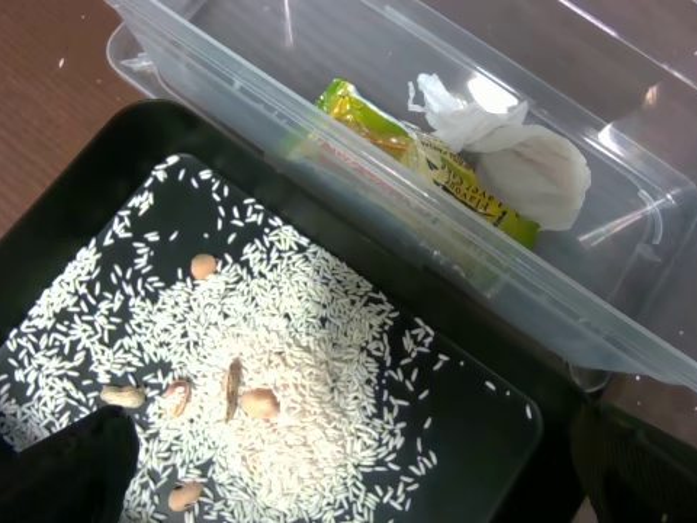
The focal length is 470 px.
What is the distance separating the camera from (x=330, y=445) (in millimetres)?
232

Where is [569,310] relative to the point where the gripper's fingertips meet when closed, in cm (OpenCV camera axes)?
(7.9, -1.7, 7.0)

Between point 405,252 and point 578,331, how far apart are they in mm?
88

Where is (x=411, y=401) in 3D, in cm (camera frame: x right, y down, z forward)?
(3.2, 7.1, 24.0)

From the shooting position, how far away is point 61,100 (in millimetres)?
268

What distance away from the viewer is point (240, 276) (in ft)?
0.817

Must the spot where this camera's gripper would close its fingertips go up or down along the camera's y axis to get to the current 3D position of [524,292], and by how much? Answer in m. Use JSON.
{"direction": "up", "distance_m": 0.022}

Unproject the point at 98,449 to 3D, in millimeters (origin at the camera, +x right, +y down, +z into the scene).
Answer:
(-41, 31, 77)

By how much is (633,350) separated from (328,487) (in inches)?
5.94

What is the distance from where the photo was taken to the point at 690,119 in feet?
0.737

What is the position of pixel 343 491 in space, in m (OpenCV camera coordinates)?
(-0.003, 0.113, 0.230)

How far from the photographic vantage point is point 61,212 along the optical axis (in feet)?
0.747

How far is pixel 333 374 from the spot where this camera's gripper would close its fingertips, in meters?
0.146

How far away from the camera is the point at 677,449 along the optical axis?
0.066 m

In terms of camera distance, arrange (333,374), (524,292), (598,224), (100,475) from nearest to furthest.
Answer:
(100,475) → (524,292) → (333,374) → (598,224)

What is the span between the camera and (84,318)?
0.242m

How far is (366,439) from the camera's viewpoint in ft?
0.769

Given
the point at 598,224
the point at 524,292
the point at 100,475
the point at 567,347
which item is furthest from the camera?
the point at 598,224

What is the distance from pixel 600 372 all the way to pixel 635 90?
143 millimetres

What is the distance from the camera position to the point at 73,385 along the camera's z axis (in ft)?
0.771

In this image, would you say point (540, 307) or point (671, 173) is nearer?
point (540, 307)

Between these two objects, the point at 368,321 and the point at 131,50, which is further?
the point at 131,50

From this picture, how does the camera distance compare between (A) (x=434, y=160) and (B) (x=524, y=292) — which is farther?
(A) (x=434, y=160)

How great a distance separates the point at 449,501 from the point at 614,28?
23.5 cm

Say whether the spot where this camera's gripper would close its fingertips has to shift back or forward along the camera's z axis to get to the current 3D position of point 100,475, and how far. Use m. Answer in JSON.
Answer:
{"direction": "back", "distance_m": 0.017}

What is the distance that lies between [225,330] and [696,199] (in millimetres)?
267

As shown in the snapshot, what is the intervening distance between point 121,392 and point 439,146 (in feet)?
0.660
